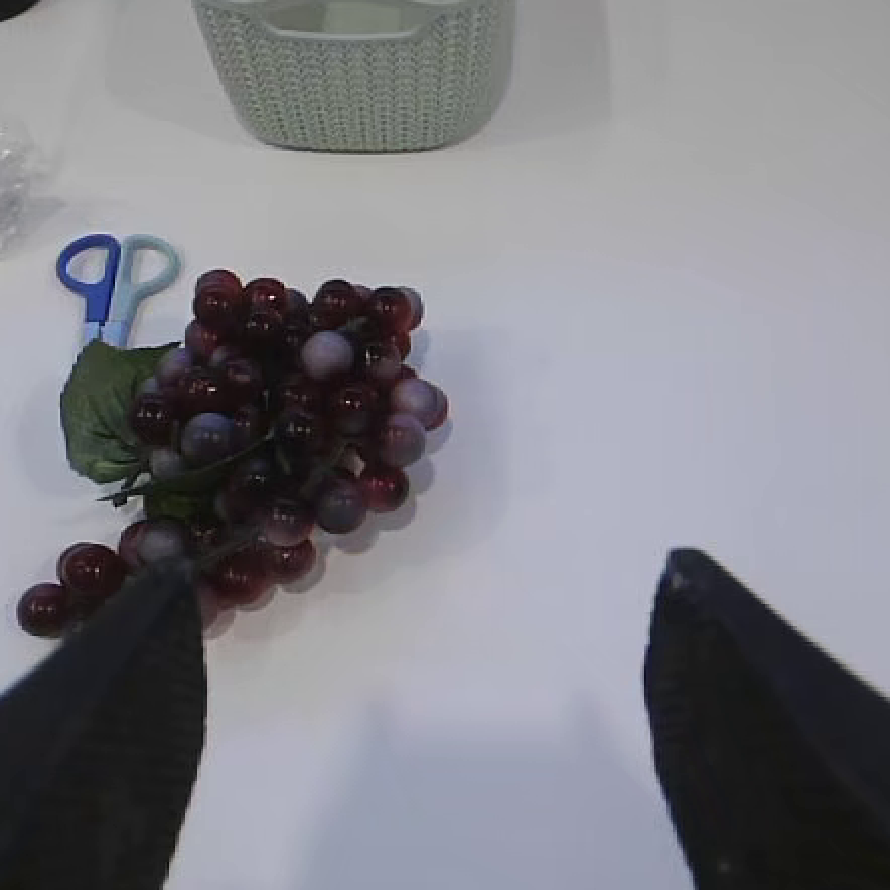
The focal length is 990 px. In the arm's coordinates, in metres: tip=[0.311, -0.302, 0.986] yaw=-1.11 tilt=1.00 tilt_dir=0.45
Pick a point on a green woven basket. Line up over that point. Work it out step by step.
Green woven basket: at (357, 39)
Going straight down, the gripper lands at: (401, 849)
Offset right in the image: about -0.020 m
Offset up in the image: about 0.322 m
Image right, in the arm's axes = (cos(yaw), sin(yaw)) = (cos(-1.11), sin(-1.11)) = (0.445, -0.896)
Image up, in the arm's axes = (-sin(yaw), cos(yaw)) = (0.896, 0.445)
Move = offset right * image right + offset up * image up = -0.020 * (0.445, -0.896) + 0.322 * (0.896, 0.445) = (0.280, 0.161) m
Goal = tip + move = (0.311, -0.302) + (0.280, 0.161) = (0.591, -0.141) m
Length of the move = sqrt(0.280^2 + 0.161^2) = 0.323 m
Already lined up (within 0.02 m)? 0.323 >= 0.02, so no
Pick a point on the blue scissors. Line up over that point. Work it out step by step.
Blue scissors: at (111, 299)
Going straight down, the gripper lands at: (401, 849)
Offset right in the image: about -0.130 m
Offset up in the image: about 0.229 m
Image right, in the arm's axes = (cos(yaw), sin(yaw)) = (cos(-1.11), sin(-1.11)) = (0.445, -0.896)
Image up, in the arm's axes = (-sin(yaw), cos(yaw)) = (0.896, 0.445)
Move = offset right * image right + offset up * image up = -0.130 * (0.445, -0.896) + 0.229 * (0.896, 0.445) = (0.147, 0.218) m
Goal = tip + move = (0.311, -0.302) + (0.147, 0.218) = (0.458, -0.084) m
Length of the move = sqrt(0.147^2 + 0.218^2) = 0.263 m
Already lined up (within 0.02 m)? 0.263 >= 0.02, so no
